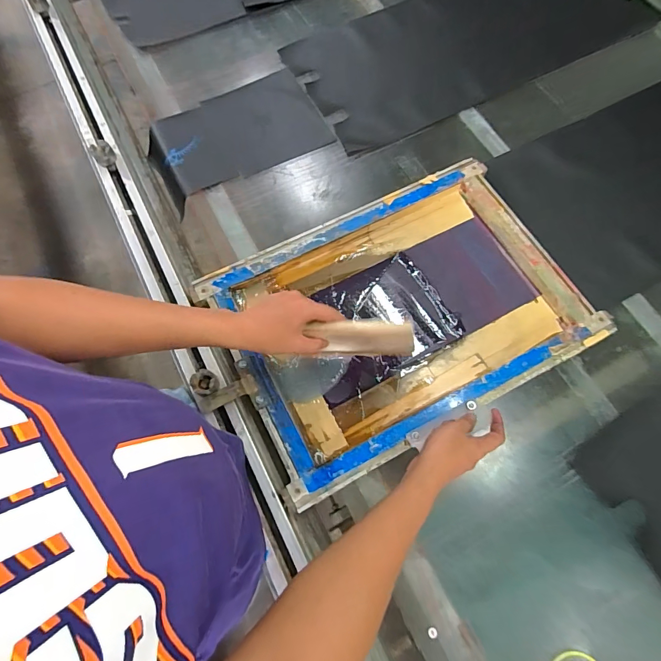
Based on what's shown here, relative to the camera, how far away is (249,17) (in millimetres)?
891

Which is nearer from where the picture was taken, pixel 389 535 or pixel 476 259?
pixel 389 535

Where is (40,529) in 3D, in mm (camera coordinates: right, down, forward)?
(-165, 113, 220)

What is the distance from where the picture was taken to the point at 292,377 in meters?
0.61

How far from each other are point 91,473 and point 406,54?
3.123 ft

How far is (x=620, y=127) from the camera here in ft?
2.51

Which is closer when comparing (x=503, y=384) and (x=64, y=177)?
(x=503, y=384)

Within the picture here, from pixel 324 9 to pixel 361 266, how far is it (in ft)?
2.17

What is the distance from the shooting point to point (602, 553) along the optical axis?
20.54 inches

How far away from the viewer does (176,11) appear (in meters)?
0.90

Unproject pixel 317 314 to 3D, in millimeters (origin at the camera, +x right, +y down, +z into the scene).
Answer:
(-16, -20, 484)

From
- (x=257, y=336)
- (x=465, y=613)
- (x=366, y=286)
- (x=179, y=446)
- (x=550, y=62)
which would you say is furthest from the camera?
(x=550, y=62)

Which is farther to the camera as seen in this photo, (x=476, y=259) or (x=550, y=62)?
(x=550, y=62)

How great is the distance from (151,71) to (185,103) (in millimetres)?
130

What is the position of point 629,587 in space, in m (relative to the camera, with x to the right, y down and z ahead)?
(0.390, 0.336, 0.507)

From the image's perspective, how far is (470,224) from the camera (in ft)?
2.33

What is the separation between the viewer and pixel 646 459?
548 mm

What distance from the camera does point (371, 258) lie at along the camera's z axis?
69.0 centimetres

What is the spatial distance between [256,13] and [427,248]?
27.93 inches

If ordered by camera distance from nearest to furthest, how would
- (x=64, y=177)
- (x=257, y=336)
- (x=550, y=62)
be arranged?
1. (x=257, y=336)
2. (x=550, y=62)
3. (x=64, y=177)

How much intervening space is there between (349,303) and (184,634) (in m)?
0.48

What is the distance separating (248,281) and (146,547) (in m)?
0.45

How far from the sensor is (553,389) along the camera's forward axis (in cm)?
61.2
